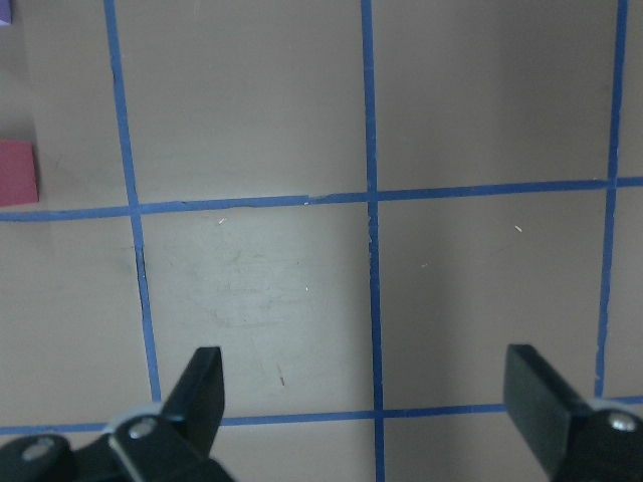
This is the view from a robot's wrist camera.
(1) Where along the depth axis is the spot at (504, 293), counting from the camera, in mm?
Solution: That's 490 millimetres.
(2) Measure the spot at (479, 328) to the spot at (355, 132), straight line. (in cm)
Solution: 24.3 centimetres or so.
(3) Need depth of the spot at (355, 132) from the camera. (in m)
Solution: 0.461 metres or so.
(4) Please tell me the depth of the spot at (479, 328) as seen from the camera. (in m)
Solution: The camera is 0.496 metres from the spot at (479, 328).
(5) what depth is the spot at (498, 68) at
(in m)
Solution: That's 0.451 metres.
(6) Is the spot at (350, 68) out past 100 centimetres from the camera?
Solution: no
